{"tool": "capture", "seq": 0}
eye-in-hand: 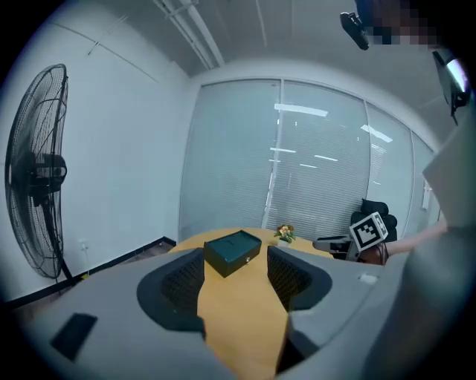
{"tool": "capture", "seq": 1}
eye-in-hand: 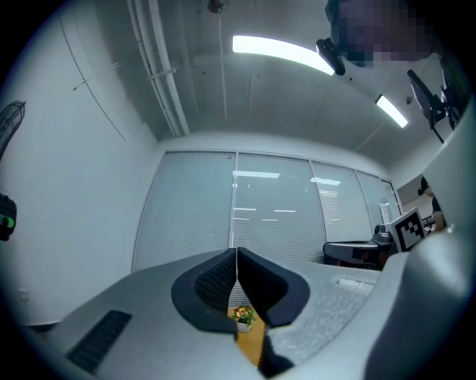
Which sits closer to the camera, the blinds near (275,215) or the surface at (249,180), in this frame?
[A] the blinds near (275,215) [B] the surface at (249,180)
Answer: [A] the blinds near (275,215)
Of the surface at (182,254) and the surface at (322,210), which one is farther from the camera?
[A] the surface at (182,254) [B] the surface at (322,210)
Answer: [B] the surface at (322,210)
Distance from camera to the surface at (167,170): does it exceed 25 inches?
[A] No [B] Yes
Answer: [B] Yes
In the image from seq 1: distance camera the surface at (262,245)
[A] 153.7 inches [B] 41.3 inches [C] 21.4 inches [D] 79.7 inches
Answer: [B] 41.3 inches
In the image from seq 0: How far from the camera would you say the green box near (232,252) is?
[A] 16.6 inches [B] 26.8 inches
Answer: [A] 16.6 inches
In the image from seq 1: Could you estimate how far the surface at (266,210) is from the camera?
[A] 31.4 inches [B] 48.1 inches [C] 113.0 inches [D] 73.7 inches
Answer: [B] 48.1 inches
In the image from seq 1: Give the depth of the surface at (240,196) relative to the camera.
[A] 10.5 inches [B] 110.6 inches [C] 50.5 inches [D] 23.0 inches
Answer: [C] 50.5 inches
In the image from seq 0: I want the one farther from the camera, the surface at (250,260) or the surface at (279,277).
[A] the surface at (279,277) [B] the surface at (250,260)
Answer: [B] the surface at (250,260)
